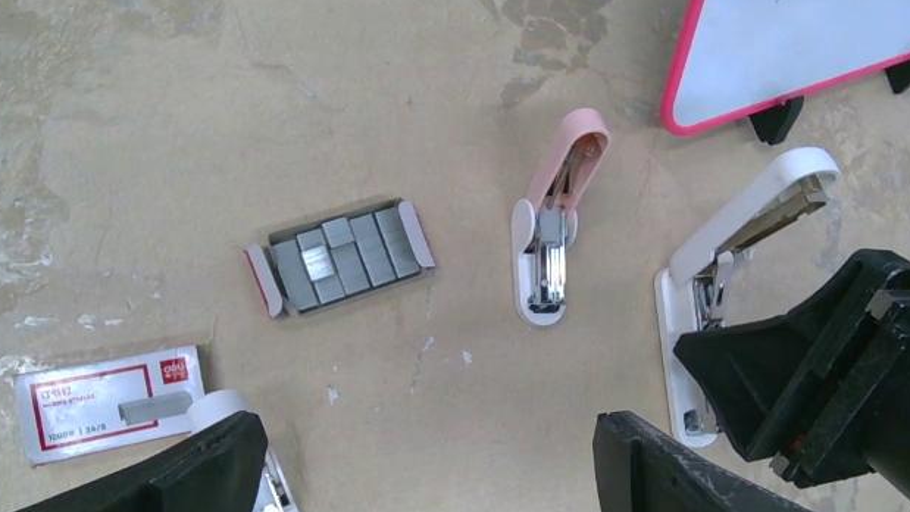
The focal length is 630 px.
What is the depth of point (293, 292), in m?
0.295
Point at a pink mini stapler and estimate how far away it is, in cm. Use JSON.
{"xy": [553, 218], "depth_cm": 33.0}
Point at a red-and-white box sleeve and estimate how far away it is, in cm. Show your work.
Pixel: (109, 402)
Opposite edges: (104, 362), (118, 447)
Size in the image = √((118 - 104)² + (447 - 362)²) = 86 px
Physical size ≈ 3.5 cm
Depth = focal length · physical size / size in the image = 630 · 3.5 / 86 = 25.6 cm
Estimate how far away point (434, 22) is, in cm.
34.0
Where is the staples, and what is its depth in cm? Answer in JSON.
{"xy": [340, 255], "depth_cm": 30.4}
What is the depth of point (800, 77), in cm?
37.2
